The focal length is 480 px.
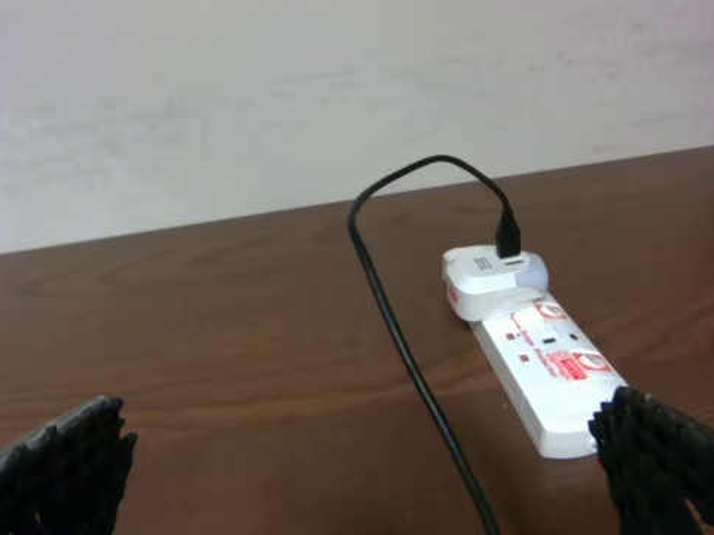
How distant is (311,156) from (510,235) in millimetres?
301

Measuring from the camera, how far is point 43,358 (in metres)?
0.416

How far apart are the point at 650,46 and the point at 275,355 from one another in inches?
22.41

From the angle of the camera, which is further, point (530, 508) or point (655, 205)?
point (655, 205)

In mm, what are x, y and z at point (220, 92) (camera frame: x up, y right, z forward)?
(199, -155, 545)

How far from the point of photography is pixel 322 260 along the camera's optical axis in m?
0.496

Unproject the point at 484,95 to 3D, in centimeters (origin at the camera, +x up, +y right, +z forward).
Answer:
(20.8, 15.4, 58.3)

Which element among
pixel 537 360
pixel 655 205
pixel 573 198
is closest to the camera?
pixel 537 360

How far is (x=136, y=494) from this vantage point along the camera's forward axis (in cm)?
28.5

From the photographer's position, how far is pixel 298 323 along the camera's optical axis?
41.1 cm

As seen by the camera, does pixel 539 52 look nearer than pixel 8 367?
No

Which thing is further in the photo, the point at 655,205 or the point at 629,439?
the point at 655,205

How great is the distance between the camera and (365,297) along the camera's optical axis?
0.430 metres

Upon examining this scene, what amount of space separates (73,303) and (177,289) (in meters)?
0.110

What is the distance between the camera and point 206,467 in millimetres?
296

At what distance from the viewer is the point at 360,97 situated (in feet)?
1.859

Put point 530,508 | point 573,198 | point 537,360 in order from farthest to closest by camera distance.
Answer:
point 573,198
point 537,360
point 530,508

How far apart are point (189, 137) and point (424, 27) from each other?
0.298m

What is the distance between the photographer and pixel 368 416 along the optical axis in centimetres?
31.4

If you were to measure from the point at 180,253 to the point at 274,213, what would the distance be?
0.130 m

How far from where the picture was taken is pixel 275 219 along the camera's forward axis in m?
0.602

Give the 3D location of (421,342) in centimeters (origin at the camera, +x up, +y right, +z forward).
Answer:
(-5.7, 4.9, 36.9)

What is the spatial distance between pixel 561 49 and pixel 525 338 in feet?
1.347
